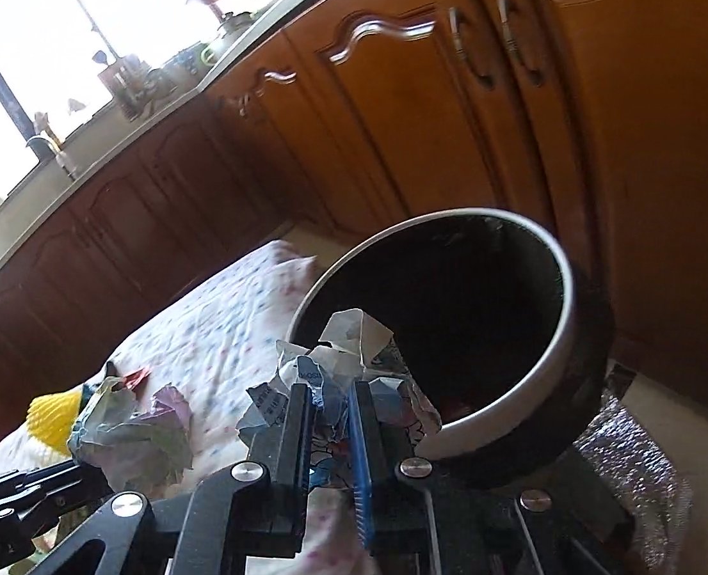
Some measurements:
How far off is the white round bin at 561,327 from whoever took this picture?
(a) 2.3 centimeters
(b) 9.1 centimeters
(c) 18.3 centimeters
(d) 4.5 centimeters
c
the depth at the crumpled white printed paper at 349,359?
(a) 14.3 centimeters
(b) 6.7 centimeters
a
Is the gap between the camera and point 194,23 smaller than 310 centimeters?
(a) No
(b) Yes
b
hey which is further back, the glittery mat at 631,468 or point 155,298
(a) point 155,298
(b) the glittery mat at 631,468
a
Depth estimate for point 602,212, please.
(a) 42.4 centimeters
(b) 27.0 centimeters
a
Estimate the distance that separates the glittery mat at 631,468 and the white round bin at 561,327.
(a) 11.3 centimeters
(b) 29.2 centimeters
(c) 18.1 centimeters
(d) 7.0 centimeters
b
